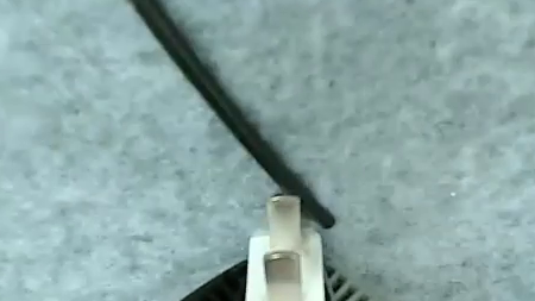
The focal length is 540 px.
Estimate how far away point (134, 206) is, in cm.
10.1
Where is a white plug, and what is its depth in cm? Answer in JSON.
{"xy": [287, 271], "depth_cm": 10.0}
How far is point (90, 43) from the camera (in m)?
0.077
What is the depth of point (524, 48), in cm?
8.2
